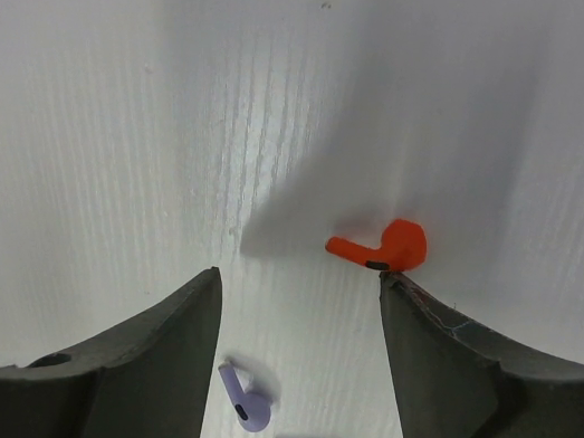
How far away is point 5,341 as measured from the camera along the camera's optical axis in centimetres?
22.1

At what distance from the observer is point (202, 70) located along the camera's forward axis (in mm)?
140

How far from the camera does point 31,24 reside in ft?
0.493

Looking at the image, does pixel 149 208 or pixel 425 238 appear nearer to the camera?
pixel 425 238

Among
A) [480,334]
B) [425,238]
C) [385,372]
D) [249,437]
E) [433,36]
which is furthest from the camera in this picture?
[249,437]

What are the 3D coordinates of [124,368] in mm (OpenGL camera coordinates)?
(-27, -24, -70)

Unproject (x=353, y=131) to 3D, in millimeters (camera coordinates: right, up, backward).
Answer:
(19, 27, -135)

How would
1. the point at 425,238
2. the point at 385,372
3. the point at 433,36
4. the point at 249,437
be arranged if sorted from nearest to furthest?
the point at 433,36, the point at 425,238, the point at 385,372, the point at 249,437

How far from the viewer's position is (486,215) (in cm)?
13.3

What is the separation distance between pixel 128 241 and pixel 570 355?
16.7cm

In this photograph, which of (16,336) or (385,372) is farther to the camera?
(16,336)

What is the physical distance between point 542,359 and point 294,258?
0.095 meters

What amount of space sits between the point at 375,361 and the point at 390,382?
0.037 feet

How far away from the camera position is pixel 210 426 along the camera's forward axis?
20.5 cm

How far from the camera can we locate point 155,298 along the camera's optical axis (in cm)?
18.3

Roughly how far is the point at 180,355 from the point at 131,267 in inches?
3.57

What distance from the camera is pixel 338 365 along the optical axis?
0.171 meters

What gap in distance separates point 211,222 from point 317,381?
0.256 ft

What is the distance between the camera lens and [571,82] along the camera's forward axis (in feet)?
0.373

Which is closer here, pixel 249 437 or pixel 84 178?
pixel 84 178

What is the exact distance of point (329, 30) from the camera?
0.126 metres

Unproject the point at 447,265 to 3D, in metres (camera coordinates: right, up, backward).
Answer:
(0.052, -0.015, -0.143)
